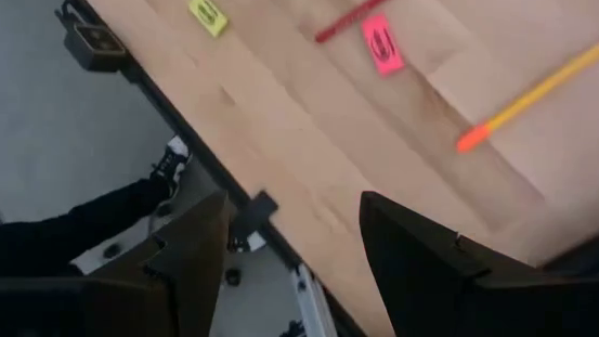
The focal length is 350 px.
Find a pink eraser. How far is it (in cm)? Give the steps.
Location: (383, 50)
Edges: (370, 16), (392, 71)
Apparent size = sqrt((392 - 370)^2 + (71 - 16)^2) = 59 px
Actual size ≈ 4.8 cm
Distance from the camera = focal length * actual size / apparent size = 350 * 4.8 / 59 = 28.5 cm
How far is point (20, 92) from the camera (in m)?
1.734
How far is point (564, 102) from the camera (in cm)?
24.9
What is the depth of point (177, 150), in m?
1.360
